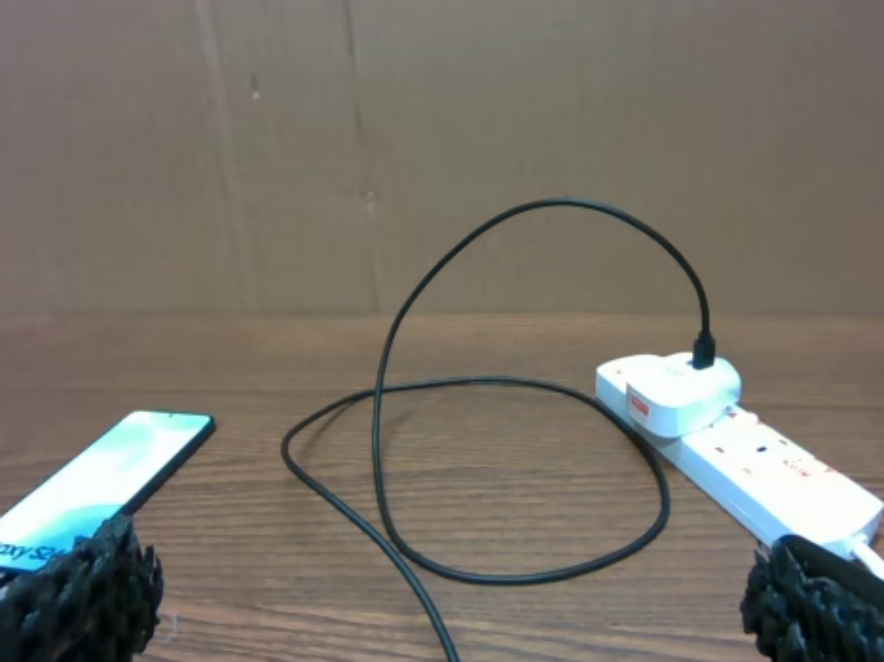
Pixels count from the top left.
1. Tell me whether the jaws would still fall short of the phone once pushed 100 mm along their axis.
Yes.
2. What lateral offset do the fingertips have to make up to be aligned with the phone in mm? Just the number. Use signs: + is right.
-239
